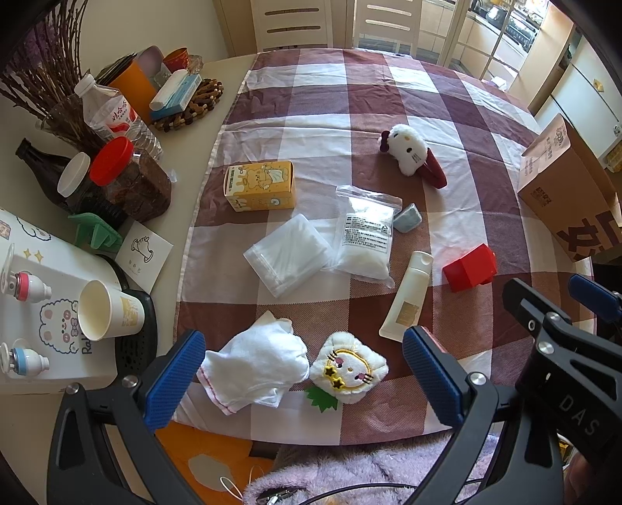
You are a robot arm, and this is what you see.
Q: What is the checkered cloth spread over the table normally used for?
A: It is normally used to cover and protect a table.
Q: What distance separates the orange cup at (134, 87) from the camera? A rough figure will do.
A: Approximately 13 inches.
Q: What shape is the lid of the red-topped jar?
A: The lid is round.
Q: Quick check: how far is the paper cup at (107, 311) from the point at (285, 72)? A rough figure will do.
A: My estimate is 22 inches.
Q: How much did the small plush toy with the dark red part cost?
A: I can't tell its price from the photo.
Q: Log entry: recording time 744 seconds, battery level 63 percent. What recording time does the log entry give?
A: 744 seconds
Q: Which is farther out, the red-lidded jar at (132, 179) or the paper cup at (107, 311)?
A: The red-lidded jar is deeper.
